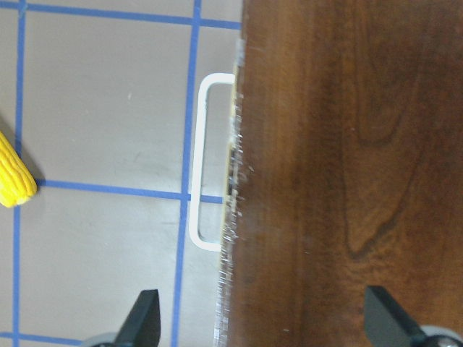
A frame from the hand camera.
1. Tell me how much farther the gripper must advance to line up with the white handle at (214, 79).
0.320m
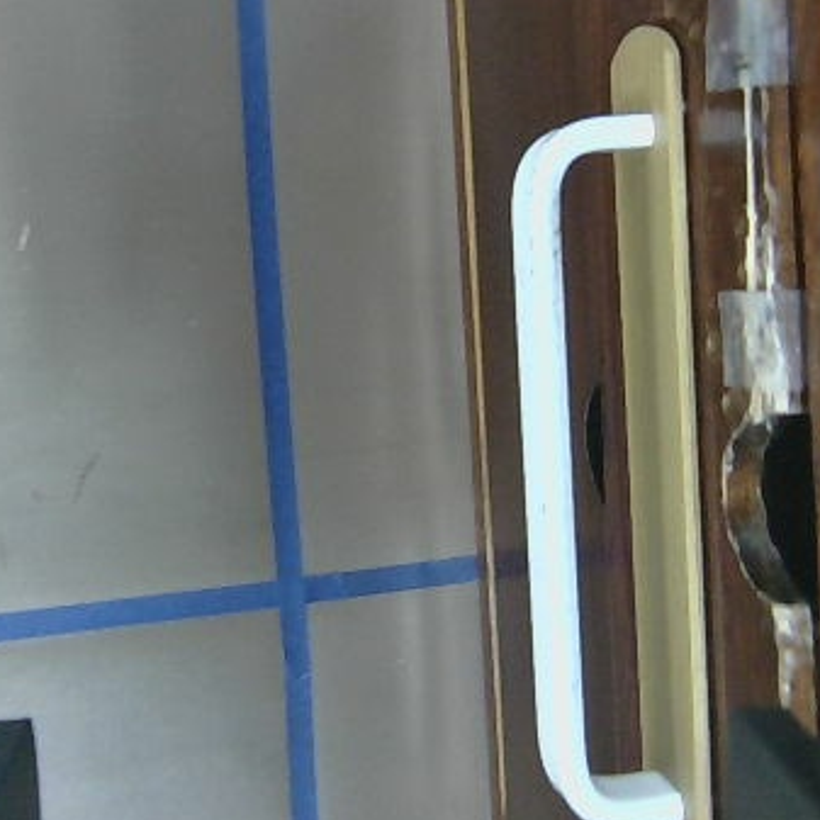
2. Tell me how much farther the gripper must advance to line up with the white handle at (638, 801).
0.089m
